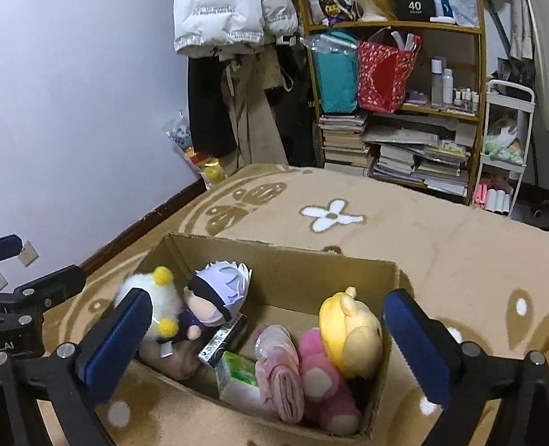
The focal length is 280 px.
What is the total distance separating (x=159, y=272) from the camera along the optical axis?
0.214 m

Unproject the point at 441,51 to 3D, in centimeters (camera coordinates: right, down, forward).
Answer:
(68.9, -68.7, 82.1)

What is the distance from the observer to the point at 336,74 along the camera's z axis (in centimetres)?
89.8

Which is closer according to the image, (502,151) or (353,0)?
(502,151)

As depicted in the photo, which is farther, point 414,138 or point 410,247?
point 414,138

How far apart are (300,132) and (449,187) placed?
0.697m

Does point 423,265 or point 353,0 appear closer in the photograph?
point 423,265

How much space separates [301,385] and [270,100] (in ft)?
3.737

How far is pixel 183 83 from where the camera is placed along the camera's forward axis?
1149 mm

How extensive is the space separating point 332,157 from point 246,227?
813 millimetres

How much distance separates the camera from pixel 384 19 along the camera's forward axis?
0.748 metres

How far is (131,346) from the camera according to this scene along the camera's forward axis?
0.082 metres

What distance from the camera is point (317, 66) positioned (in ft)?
3.006

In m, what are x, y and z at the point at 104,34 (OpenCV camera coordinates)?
(-0.698, -0.768, 0.786)

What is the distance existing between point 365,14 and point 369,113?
0.420m

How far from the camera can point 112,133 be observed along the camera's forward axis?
0.985 metres

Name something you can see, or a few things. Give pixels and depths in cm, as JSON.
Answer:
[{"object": "purple-haired doll", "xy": [216, 295], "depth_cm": 23.9}, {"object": "yellow plush", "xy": [353, 333], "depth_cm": 16.6}, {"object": "cardboard box", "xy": [283, 259], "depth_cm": 25.6}, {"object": "carpet", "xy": [472, 254], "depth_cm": 33.0}]

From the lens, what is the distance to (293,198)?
52.0cm
